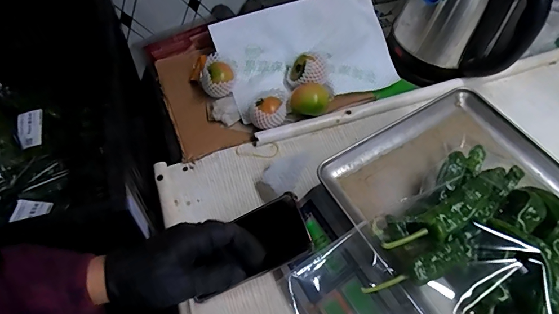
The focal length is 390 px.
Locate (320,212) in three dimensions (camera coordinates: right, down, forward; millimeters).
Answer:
(49, 65, 457)

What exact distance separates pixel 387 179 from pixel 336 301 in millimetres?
148

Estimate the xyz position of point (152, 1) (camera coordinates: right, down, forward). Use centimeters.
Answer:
(-20.5, -25.3, 63.2)

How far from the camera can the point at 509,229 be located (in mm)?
340

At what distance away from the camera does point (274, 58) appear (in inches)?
26.27

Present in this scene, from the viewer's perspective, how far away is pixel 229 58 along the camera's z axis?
65.2 cm

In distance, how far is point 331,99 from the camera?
634mm

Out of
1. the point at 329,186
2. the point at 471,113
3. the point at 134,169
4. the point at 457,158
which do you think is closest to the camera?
the point at 457,158

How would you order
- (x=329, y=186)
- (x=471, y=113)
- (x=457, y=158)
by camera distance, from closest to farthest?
(x=457, y=158), (x=329, y=186), (x=471, y=113)

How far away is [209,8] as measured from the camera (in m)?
0.687

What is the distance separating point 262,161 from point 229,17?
255mm

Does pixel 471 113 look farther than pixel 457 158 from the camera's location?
Yes

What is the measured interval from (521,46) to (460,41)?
90 mm

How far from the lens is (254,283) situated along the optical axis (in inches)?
19.41

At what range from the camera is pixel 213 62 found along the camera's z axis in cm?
64.1

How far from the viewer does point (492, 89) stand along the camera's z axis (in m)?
0.648

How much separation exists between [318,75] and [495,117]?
10.39 inches

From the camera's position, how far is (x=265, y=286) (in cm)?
49.3

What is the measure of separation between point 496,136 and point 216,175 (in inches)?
14.89

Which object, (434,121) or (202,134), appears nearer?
(434,121)

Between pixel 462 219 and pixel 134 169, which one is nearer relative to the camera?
pixel 462 219

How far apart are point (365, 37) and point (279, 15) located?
0.151 m

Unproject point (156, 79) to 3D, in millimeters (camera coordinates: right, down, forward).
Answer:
(-217, -138, 688)
